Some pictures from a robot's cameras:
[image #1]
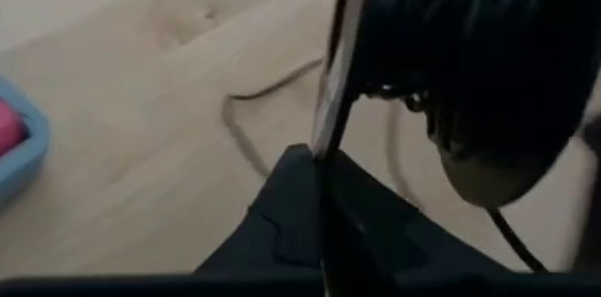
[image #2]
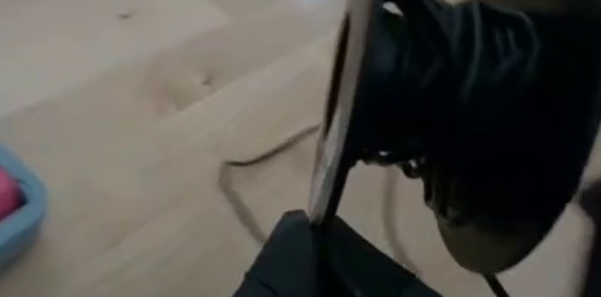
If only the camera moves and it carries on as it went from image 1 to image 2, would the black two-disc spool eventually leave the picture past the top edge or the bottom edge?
the bottom edge
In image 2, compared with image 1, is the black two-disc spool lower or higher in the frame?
lower
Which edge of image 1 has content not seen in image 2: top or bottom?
bottom
